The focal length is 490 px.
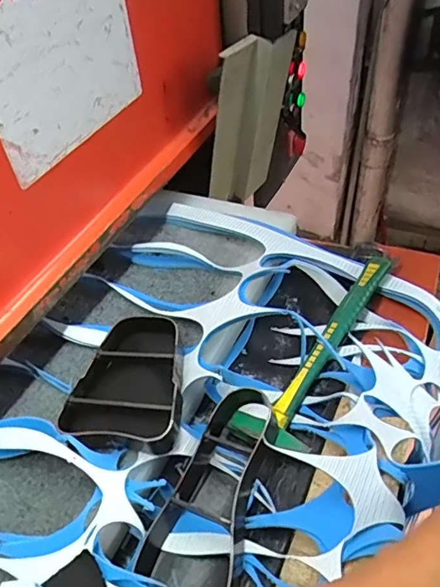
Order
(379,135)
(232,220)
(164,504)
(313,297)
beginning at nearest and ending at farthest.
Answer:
(164,504), (313,297), (232,220), (379,135)

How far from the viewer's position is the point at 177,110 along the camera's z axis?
73.5cm

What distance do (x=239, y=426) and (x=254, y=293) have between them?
0.716 feet

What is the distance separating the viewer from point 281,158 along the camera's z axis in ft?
3.454

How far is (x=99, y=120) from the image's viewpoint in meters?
0.591

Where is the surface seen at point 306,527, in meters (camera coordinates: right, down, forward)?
(0.074, 0.201, 0.423)

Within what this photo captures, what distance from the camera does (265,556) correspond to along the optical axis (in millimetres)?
427

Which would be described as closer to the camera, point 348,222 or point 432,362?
point 432,362

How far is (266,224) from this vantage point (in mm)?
724

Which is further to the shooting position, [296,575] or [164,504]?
[164,504]

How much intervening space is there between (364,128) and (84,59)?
139.0 centimetres

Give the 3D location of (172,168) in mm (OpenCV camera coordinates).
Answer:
(-70, -187, 740)

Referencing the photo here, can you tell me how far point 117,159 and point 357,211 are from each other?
5.143 feet

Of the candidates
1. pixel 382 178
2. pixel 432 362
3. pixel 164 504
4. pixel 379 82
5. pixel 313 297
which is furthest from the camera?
pixel 382 178

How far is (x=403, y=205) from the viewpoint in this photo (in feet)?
6.906

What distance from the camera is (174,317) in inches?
24.14

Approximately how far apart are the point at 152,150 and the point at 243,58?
0.180 metres

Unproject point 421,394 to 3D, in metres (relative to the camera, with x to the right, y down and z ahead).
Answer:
(0.219, 0.109, 0.537)

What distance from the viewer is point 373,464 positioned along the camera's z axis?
17.09 inches

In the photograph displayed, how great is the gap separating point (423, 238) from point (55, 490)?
2.077 meters

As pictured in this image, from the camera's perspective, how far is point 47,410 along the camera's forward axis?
0.547m

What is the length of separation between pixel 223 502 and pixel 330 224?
175.5 cm

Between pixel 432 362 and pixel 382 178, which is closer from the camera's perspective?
pixel 432 362
